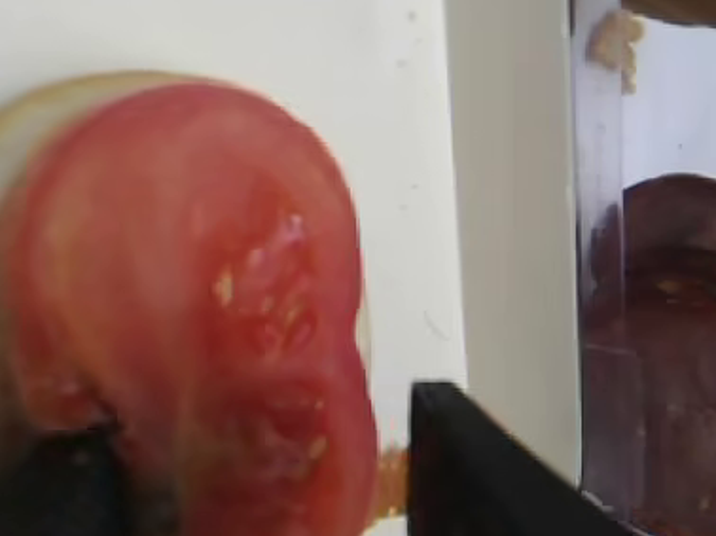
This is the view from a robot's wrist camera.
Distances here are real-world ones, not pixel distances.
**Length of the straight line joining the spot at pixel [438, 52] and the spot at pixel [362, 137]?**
30 millimeters

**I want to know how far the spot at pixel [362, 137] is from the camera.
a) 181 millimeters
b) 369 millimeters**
a

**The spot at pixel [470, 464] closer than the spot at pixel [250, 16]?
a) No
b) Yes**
b

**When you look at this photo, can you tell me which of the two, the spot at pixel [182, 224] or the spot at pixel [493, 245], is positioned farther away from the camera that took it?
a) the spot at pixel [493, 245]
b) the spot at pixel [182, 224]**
a

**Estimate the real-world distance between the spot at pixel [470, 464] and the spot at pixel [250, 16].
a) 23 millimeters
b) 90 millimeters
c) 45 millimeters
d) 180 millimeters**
b

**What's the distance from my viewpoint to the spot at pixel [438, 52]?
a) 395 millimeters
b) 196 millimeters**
b

